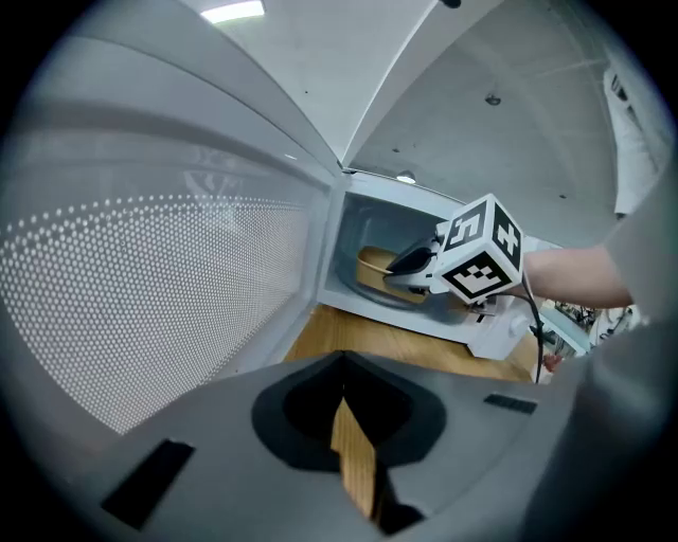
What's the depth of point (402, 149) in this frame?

roughly 141.9 inches

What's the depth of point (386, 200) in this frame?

roughly 8.7 inches

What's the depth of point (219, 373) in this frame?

roughly 3.4 inches

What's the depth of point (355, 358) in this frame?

roughly 3.7 inches

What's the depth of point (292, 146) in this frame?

roughly 3.4 inches

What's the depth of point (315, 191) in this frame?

roughly 6.1 inches

